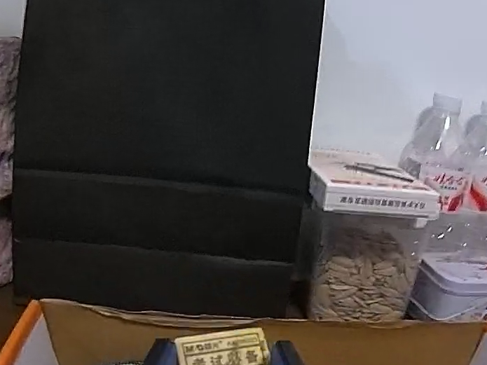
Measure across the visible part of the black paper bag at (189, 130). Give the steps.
Actual size ≈ 25.1 cm
Edge pixels: (14, 116), (311, 141)
Size in pixels = √((311 − 14)² + (141 − 116)²) = 298 px
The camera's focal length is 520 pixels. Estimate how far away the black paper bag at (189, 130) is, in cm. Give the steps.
Depth = focal length × actual size / size in pixels = 520 × 25.1 / 298 = 43.8 cm
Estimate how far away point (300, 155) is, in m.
0.42
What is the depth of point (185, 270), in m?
0.46
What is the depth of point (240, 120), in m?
0.42
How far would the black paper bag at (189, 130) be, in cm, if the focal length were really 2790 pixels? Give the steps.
Depth = focal length × actual size / size in pixels = 2790 × 25.1 / 298 = 235.0 cm
